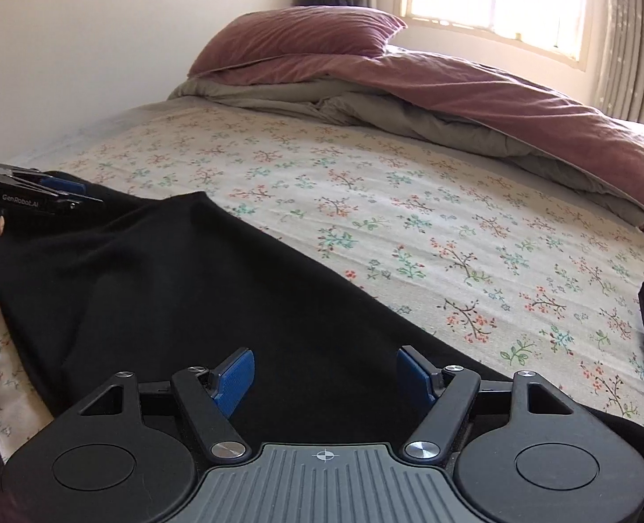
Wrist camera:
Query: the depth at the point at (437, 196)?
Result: Close to 18.2 inches.
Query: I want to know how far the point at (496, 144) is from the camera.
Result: Somewhere near 24.2 inches.
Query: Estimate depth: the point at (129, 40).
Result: 46.8 inches from the camera.
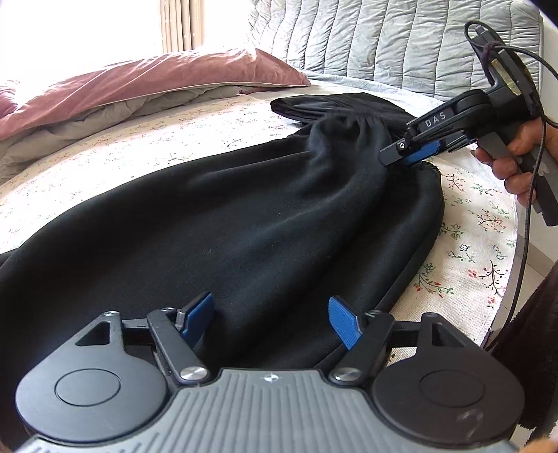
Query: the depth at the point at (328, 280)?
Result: Close to 6.6 inches.
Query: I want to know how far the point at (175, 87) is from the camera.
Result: Somewhere near 25.8 inches.
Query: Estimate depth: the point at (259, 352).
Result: 5.2 inches from the camera.
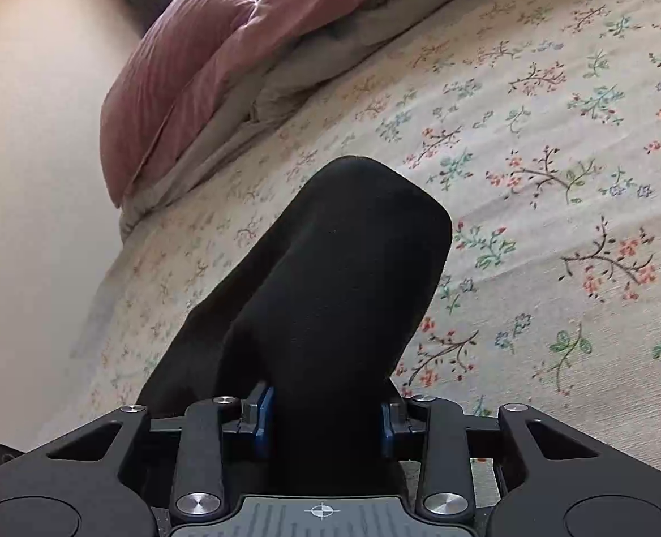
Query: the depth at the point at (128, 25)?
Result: Close to 78.5 inches.
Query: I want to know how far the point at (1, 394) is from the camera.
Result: Somewhere near 46.3 inches.
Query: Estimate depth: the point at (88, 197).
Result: 65.3 inches from the camera.
